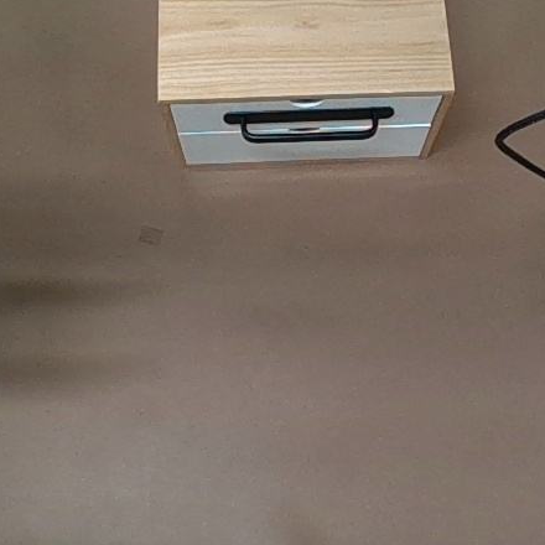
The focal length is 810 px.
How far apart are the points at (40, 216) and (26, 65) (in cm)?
24.3
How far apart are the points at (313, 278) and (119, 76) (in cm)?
41.7
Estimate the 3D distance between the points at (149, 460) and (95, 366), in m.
0.138
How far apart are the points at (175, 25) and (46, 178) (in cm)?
31.6
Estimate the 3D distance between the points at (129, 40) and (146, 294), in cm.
39.4
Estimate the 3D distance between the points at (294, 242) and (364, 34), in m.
0.301
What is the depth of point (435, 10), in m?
0.974
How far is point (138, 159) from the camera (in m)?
1.148
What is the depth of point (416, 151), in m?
1.113
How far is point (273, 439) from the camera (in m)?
1.023
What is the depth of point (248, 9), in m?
0.977
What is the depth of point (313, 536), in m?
0.984
